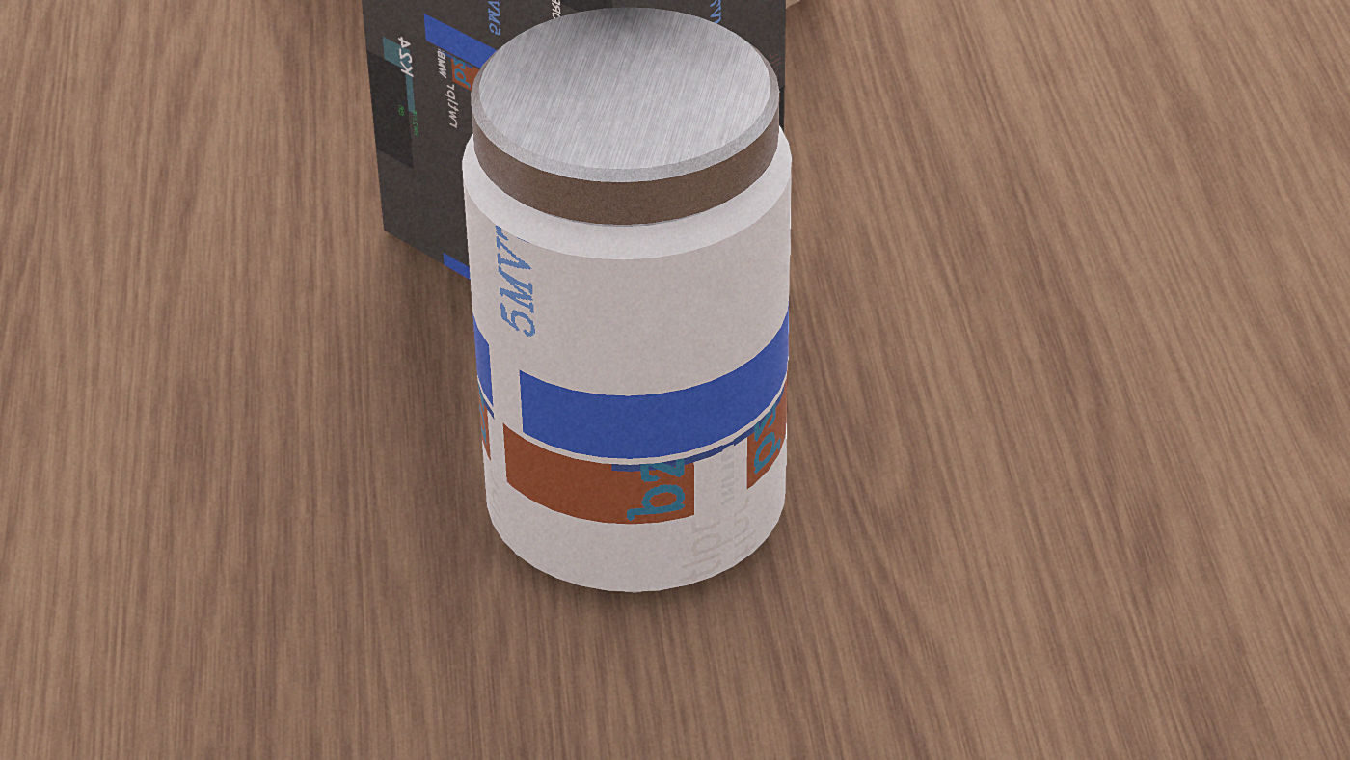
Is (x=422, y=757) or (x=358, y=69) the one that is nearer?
(x=422, y=757)

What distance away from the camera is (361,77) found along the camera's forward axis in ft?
2.74

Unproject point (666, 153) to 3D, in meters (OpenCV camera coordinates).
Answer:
(-0.002, -0.048, 0.588)

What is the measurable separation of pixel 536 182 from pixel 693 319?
47mm

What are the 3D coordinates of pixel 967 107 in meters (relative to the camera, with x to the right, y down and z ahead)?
(0.086, -0.080, 0.820)

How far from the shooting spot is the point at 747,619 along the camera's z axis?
0.66 m

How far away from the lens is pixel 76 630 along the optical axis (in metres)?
0.66

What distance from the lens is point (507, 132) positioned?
0.59 m

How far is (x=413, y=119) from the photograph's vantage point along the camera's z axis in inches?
29.05

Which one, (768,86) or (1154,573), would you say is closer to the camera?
(768,86)

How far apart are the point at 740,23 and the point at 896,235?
0.334ft

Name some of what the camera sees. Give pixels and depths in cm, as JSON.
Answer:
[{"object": "jar", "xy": [630, 296], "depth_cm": 59.9}]

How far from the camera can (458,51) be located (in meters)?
0.71

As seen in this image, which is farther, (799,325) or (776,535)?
(799,325)

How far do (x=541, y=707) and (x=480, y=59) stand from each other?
0.561 feet

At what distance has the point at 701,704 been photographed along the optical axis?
2.083 feet

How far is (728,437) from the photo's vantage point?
2.082 feet
